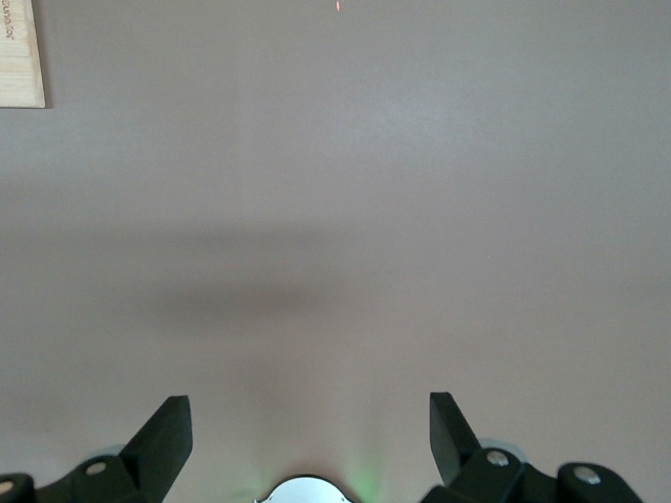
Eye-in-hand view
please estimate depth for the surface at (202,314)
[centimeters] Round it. About 64 centimeters
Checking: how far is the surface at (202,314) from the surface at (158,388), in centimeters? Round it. About 15 centimeters
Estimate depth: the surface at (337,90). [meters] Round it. About 0.57 meters
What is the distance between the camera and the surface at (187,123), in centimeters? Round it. About 58 centimeters
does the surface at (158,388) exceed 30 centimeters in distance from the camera Yes
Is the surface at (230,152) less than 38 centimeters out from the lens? No
